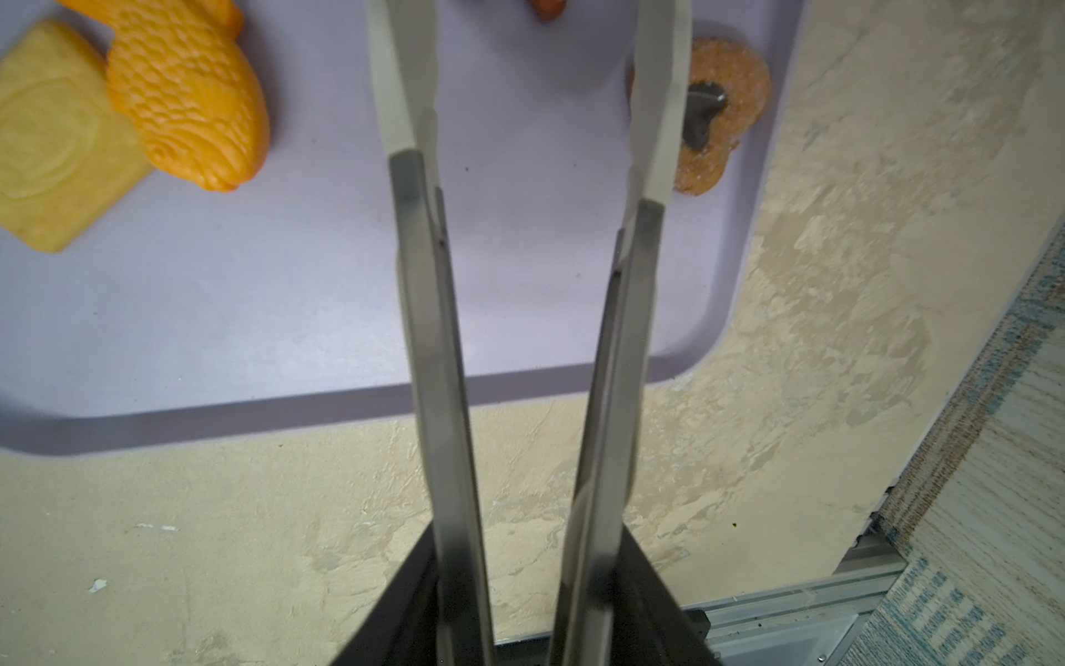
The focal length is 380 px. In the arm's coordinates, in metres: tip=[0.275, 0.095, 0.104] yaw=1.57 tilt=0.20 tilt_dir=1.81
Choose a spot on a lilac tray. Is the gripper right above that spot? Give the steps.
Lilac tray: pixel (212, 317)
Going straight down, the gripper lands at: (492, 361)
Gap right in the image ≈ -0.109 m
Gap up in the image ≈ 0.029 m
Image right, in the arm's axes = (cos(yaw), sin(yaw)) = (cos(1.57), sin(1.57)) = (0.001, 1.000)
Image up, in the arm's axes = (-sin(yaw), cos(yaw)) = (-1.000, 0.001)
Move = gap right · image right + gap up · image up = -0.109 · (0.001, 1.000) + 0.029 · (-1.000, 0.001) = (-0.029, -0.109) m
New position = tip + move = (0.275, 0.095) + (-0.029, -0.109) = (0.246, -0.014) m
Length of the move = √((-0.029)² + (-0.109)²) = 0.113 m
Lined up (within 0.02 m)? 0.113 ≥ 0.02, so no
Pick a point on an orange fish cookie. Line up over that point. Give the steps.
Orange fish cookie: pixel (183, 84)
Going straight down, the gripper lands at: (492, 361)
Gap right in the image ≈ -0.084 m
Gap up in the image ≈ 0.100 m
Image right, in the arm's axes = (cos(yaw), sin(yaw)) = (cos(1.57), sin(1.57)) = (0.001, 1.000)
Image up, in the arm's axes = (-sin(yaw), cos(yaw)) = (-1.000, 0.001)
Move = gap right · image right + gap up · image up = -0.084 · (0.001, 1.000) + 0.100 · (-1.000, 0.001) = (-0.100, -0.084) m
New position = tip + move = (0.275, 0.095) + (-0.100, -0.084) = (0.175, 0.011) m
Length of the move = √((-0.100)² + (-0.084)²) = 0.131 m
Already lined up (within 0.02 m)? 0.131 ≥ 0.02, so no
